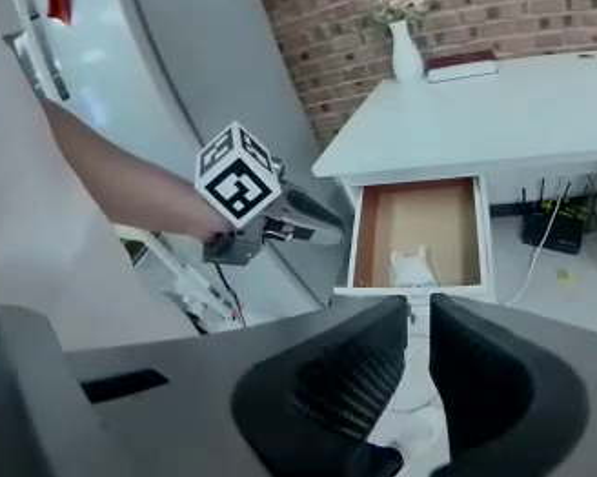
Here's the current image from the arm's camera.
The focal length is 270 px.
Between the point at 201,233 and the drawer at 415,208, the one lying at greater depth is the drawer at 415,208.
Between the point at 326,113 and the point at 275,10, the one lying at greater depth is the point at 326,113.
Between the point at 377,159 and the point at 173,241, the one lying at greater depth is the point at 173,241.
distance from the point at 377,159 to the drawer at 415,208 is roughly 24.3 centimeters
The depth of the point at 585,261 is 77.2 centimeters.
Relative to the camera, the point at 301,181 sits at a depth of 117.9 centimeters.
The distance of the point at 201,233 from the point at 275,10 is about 104.7 centimeters.
